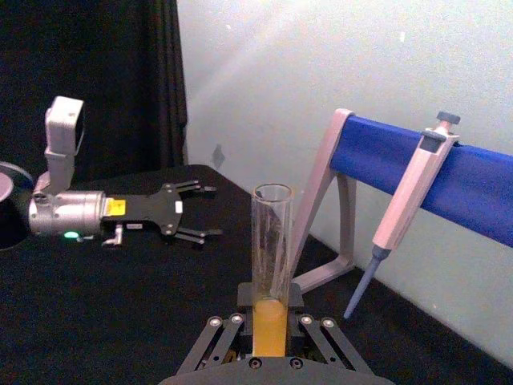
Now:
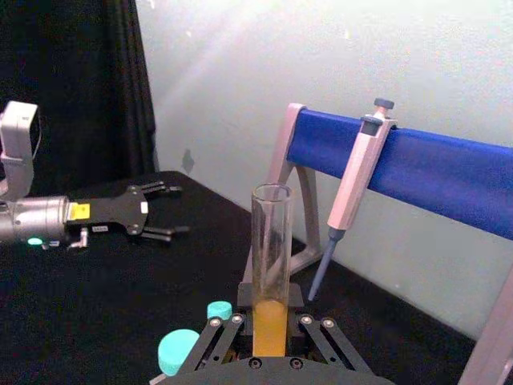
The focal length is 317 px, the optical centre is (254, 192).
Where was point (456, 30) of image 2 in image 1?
out of view
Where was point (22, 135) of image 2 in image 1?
[68, 132]
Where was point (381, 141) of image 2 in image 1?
[442, 159]
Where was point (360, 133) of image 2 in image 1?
[418, 148]
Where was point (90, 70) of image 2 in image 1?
[128, 62]
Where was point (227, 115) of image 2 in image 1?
[262, 115]
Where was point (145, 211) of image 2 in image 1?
[179, 211]
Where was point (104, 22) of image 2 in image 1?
[144, 14]
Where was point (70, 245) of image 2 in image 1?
[105, 241]
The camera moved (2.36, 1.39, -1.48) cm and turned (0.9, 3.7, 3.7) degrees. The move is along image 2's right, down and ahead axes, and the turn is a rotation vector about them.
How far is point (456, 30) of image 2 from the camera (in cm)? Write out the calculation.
Match in image 1: out of view, so can't triangulate
Depth by eye ≈ 34.7 cm
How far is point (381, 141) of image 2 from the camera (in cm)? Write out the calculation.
Match in image 1: (442, 159)
Lens distortion: small
With the camera's turn undone = (442, 159) rotated by (-0.9, -3.7, -3.7) degrees = (413, 154)
Parallax in x = 413 - 381 = 32 px
Pixels from centre = 413 - 254 = 159 px
Depth = (focal length · move right - pixels from centre · move ahead) / parallax = (317 · 2.36 - 159 · (-1.48)) / 32 = (748.12 - (-235.32)) / 32 = 983.44 / 32 = 30.7 cm
